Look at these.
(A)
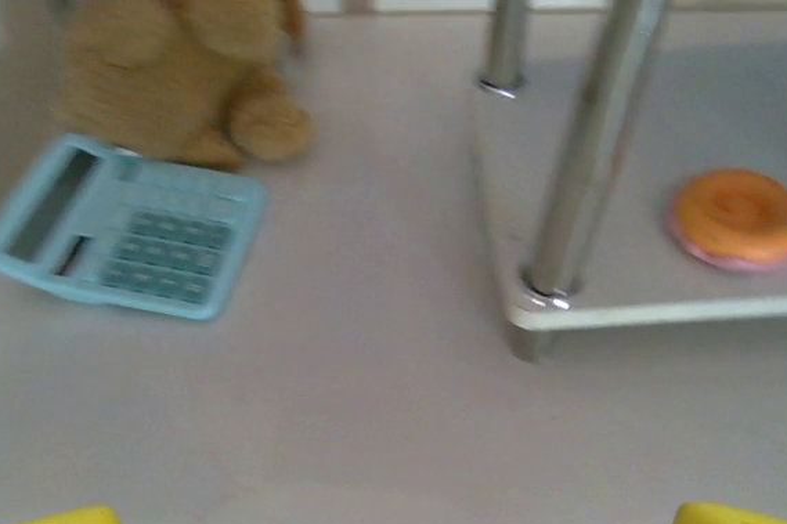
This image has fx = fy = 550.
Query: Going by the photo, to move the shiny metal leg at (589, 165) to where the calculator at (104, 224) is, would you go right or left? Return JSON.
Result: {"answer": "left"}
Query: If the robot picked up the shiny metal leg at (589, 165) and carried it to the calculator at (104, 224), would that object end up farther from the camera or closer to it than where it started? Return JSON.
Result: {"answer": "farther"}
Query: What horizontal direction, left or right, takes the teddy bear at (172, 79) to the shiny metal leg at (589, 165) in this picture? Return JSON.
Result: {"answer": "right"}
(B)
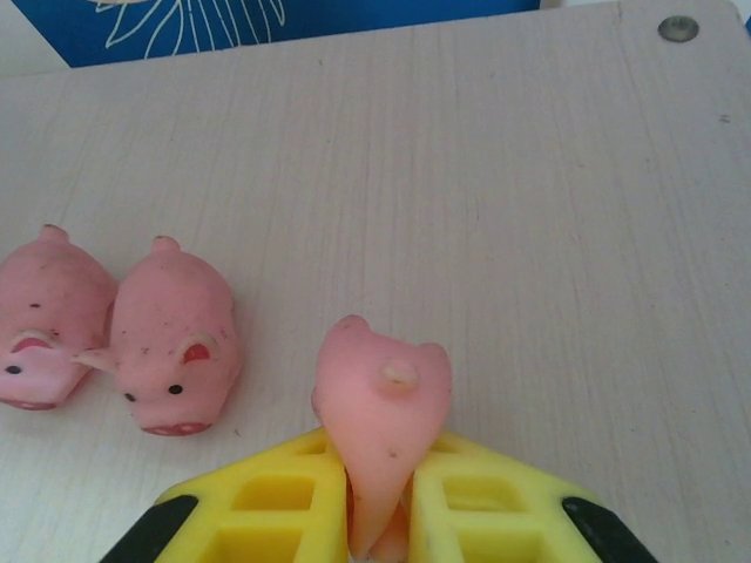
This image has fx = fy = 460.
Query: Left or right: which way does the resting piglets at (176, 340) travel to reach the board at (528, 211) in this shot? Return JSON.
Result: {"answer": "right"}
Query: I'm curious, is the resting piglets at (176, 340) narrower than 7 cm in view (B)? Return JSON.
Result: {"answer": true}
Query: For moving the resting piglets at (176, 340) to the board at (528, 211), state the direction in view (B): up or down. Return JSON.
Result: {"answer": "up"}
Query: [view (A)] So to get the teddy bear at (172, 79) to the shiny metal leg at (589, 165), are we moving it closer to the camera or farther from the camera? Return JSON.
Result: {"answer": "closer"}
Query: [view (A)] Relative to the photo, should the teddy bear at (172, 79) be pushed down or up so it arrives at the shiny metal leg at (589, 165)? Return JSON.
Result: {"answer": "down"}
